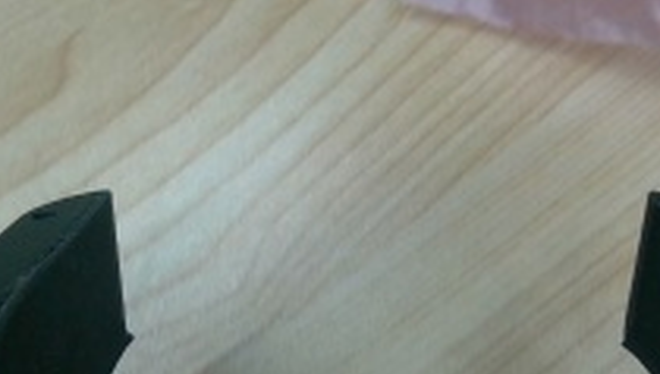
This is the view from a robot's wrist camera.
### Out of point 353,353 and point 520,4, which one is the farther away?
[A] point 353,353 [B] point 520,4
[B] point 520,4

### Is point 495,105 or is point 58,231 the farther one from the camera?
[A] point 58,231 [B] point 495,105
[B] point 495,105

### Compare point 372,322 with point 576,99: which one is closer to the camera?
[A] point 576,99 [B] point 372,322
[B] point 372,322

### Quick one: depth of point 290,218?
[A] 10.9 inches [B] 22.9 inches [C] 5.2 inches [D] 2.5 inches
[C] 5.2 inches

